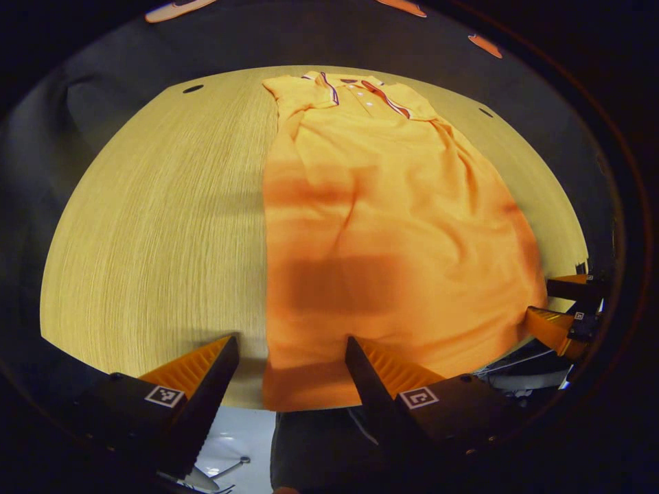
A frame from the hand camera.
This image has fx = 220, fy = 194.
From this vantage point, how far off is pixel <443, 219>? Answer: 19.3 cm
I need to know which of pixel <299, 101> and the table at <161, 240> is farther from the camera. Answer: pixel <299, 101>
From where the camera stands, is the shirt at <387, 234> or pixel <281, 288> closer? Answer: pixel <281, 288>
